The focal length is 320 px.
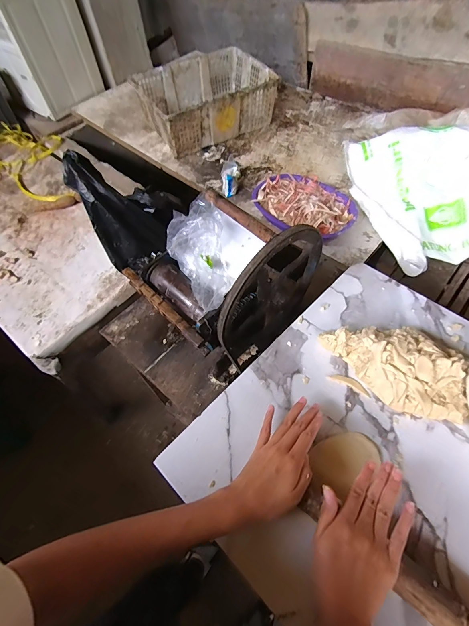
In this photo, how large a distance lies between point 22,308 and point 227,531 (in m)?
0.848

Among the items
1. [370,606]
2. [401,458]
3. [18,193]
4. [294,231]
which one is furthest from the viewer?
[18,193]

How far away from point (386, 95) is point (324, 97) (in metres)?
0.245

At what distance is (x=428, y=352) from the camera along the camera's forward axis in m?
0.441

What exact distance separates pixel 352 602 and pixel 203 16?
6.698 ft

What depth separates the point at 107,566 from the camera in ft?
1.005

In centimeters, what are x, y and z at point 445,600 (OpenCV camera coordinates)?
(20.8, 28.3, 31.4)

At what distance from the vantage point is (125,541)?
313 mm

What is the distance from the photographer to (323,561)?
32.4 centimetres

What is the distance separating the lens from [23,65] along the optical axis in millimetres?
1215

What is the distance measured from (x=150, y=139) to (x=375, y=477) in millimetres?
1334

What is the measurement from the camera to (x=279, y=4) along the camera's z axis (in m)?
1.237

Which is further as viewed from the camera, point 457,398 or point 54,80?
point 54,80

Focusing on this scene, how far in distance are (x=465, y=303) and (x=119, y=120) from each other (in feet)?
4.710

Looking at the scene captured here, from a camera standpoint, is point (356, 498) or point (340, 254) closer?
point (356, 498)

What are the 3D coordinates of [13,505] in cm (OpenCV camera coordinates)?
(-82.0, 71.5, 118.4)

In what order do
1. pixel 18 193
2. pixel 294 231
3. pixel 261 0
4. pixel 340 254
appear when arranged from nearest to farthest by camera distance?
pixel 294 231 → pixel 340 254 → pixel 18 193 → pixel 261 0

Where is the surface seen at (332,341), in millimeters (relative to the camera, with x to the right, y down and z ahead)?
(153, 45, 501)

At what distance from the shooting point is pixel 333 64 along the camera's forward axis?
130.3 cm

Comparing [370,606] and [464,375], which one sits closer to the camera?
[370,606]

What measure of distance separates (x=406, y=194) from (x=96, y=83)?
139.5cm

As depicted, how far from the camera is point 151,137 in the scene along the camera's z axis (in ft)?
4.145

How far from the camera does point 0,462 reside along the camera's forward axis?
1.193 meters
